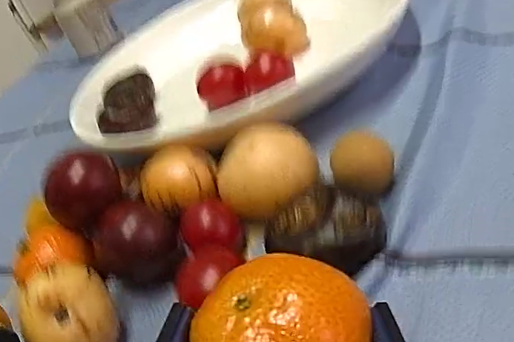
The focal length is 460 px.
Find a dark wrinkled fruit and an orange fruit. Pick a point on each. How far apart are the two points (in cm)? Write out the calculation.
Dark wrinkled fruit: at (337, 227), depth ≈ 16.5 cm
Orange fruit: at (283, 331), depth ≈ 9.7 cm
Difference in the image plane ≈ 2.8 cm
Depth difference = 16.5 - 9.7 = 6.8 cm
Total distance = sqrt(difference in the image plane^2 + depth difference^2) = sqrt(2.8^2 + 6.8^2) = 7.4 cm
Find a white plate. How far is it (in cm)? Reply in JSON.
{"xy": [353, 4], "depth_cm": 32.1}
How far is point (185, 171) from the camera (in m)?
0.21
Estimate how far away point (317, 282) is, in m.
0.11
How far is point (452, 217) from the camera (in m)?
0.17
